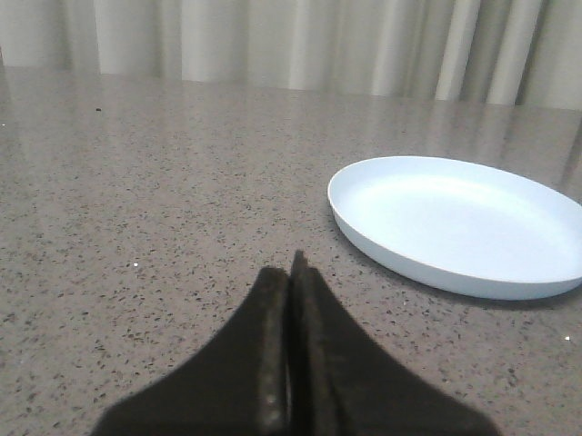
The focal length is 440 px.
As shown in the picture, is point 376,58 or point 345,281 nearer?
point 345,281

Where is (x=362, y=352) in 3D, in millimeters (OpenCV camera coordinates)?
(12, 27, 78)

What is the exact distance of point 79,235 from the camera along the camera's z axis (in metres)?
0.28

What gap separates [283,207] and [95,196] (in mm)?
138

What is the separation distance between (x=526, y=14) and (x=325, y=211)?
54.0 cm

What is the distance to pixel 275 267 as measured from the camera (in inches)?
10.34

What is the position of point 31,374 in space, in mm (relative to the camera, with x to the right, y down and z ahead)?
(-106, 72, 183)

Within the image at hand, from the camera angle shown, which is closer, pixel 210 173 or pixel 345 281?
pixel 345 281

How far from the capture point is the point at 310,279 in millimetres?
110

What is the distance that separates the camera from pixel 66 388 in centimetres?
17.8

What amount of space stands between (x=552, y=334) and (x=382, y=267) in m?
0.09

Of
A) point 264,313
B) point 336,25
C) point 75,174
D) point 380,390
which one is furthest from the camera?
point 336,25

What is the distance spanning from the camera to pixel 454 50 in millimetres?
687

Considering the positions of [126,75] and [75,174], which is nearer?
[75,174]

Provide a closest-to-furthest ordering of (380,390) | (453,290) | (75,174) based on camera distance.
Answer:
(380,390) → (453,290) → (75,174)

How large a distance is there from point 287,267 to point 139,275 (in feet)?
0.27

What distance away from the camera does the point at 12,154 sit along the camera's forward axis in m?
0.39

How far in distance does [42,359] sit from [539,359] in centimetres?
22.3

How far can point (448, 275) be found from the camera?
0.24m

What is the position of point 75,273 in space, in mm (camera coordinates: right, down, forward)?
(-118, 42, 245)

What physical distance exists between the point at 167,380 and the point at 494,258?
0.27 meters

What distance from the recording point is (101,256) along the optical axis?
0.860 feet

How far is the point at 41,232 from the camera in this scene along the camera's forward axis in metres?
0.28
